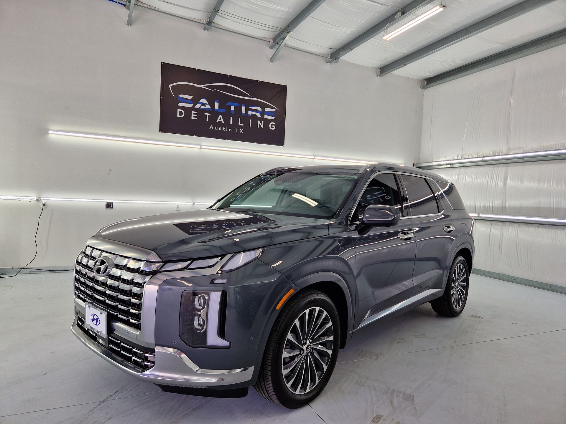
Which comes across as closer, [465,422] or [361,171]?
[465,422]

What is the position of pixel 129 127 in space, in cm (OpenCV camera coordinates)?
(-244, -135, 568)

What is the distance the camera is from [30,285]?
4562mm

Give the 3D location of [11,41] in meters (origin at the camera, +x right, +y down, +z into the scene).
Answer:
(-3.77, -2.37, 4.96)

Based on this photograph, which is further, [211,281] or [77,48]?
[77,48]

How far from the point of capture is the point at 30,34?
505 cm

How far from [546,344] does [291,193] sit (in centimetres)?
280

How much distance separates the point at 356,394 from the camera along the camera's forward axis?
229cm

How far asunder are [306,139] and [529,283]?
4628 mm

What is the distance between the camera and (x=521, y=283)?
6105 millimetres

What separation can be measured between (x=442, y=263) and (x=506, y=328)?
115 cm

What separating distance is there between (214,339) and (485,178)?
22.1 feet

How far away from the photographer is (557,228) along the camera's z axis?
5.62 m

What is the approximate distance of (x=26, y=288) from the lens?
14.5 ft

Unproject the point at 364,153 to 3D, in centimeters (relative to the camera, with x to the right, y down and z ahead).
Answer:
(179, -128, 781)

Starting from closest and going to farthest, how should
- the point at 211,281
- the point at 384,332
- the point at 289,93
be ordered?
the point at 211,281, the point at 384,332, the point at 289,93

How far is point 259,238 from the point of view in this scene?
189 centimetres

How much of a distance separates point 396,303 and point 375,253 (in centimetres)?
57

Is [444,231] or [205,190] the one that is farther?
[205,190]

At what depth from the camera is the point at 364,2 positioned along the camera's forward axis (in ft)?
17.0

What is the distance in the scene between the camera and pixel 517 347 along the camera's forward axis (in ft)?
10.5

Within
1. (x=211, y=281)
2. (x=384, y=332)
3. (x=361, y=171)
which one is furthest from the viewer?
(x=384, y=332)

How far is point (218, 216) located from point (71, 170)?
409 cm
